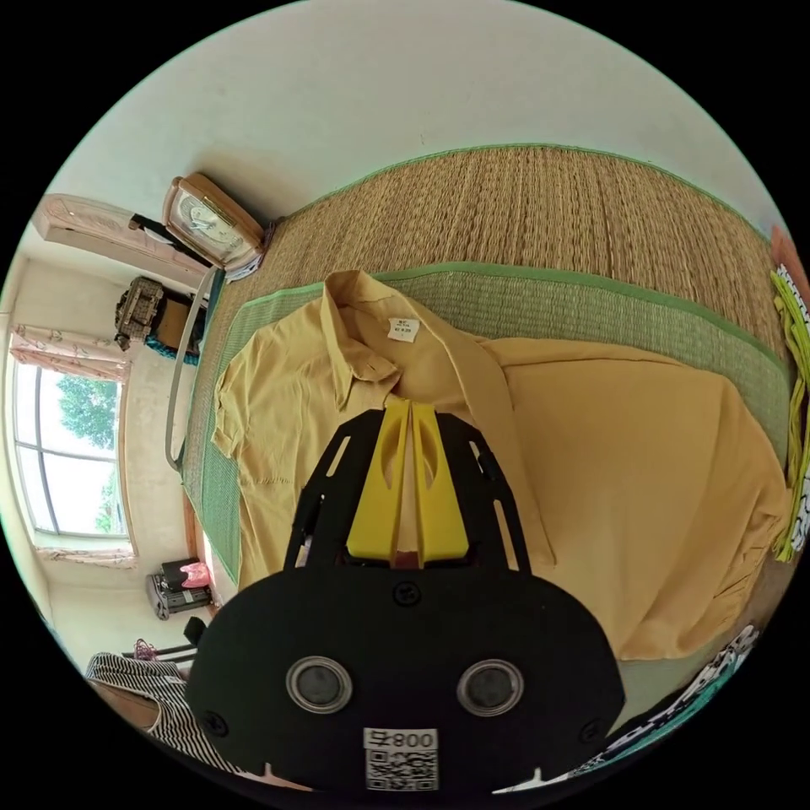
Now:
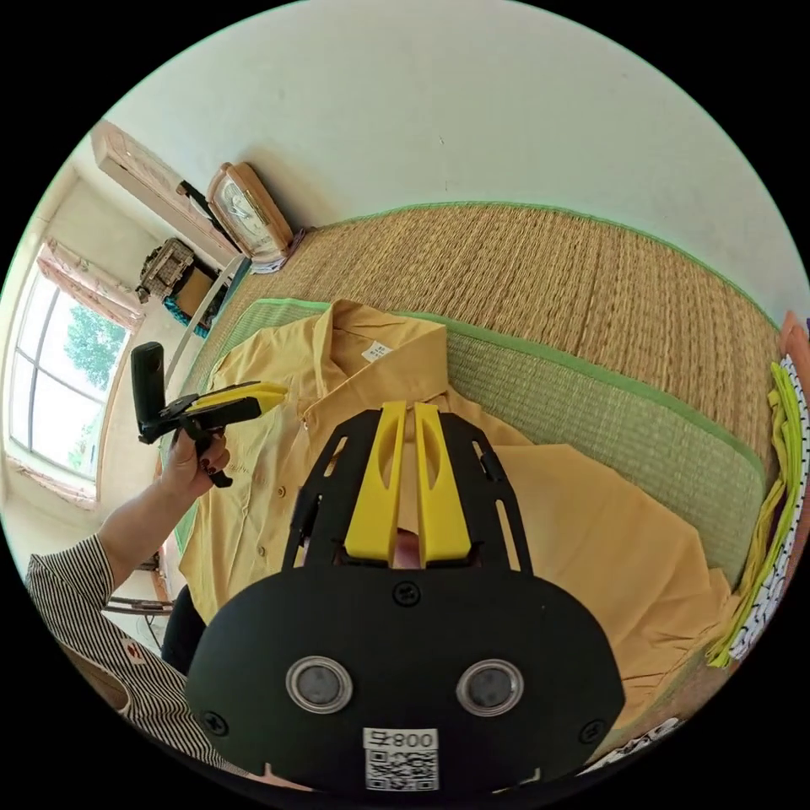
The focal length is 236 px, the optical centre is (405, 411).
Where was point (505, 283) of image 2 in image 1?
[520, 219]
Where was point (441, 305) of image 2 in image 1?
[460, 251]
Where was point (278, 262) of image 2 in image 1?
[254, 262]
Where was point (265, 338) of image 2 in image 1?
[265, 338]
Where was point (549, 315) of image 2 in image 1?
[574, 242]
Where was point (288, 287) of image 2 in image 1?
[274, 281]
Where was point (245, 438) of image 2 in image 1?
[273, 446]
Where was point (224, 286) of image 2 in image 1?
[202, 308]
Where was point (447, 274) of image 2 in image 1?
[455, 221]
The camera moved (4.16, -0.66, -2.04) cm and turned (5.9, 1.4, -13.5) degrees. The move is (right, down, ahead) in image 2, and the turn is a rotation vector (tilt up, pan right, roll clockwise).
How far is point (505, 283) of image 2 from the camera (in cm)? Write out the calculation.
In image 1: (520, 219)
Lens distortion: too large to triangulate
Depth ≈ 20.5 cm
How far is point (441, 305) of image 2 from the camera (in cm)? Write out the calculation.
In image 1: (460, 251)
Lens distortion: too large to triangulate
Depth ≈ 22.6 cm
